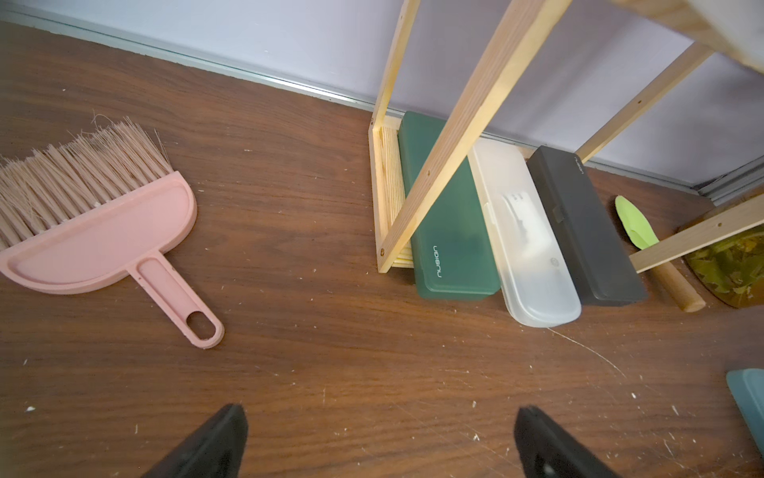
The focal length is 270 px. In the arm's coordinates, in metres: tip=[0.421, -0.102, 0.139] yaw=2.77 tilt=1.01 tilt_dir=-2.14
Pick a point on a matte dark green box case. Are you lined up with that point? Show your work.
Matte dark green box case: at (450, 232)
Spot straight below the gripper: (330, 413)
Error right in the picture ≈ 0.087 m
Error up in the picture ≈ 0.133 m
Picture right, in the arm's axes = (cos(yaw), sin(yaw)) = (cos(2.77), sin(2.77)) = (-0.932, 0.363)
Picture up, in the arm's axes = (-sin(yaw), cos(yaw)) = (-0.363, -0.932)
Move = error right * picture right + error up * picture up = 0.087 * (-0.932, 0.363) + 0.133 * (-0.363, -0.932) = (-0.129, -0.092) m
New position = tip + move = (0.421, -0.102) + (-0.129, -0.092) = (0.292, -0.194) m
Length of the move = sqrt((-0.129)^2 + (-0.092)^2) = 0.158 m
Lined up (within 0.02 m)? 0.158 >= 0.02, so no
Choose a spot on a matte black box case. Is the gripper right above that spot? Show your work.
Matte black box case: at (587, 232)
Spot straight below the gripper: (330, 413)
Error right in the picture ≈ 0.265 m
Error up in the picture ≈ 0.168 m
Picture right, in the arm's axes = (cos(yaw), sin(yaw)) = (cos(2.77), sin(2.77)) = (-0.932, 0.363)
Picture up, in the arm's axes = (-sin(yaw), cos(yaw)) = (-0.363, -0.932)
Move = error right * picture right + error up * picture up = 0.265 * (-0.932, 0.363) + 0.168 * (-0.363, -0.932) = (-0.308, -0.060) m
New position = tip + move = (0.421, -0.102) + (-0.308, -0.060) = (0.113, -0.162) m
Length of the move = sqrt((-0.308)^2 + (-0.060)^2) = 0.314 m
Lined up (within 0.02 m)? 0.314 >= 0.02, so no
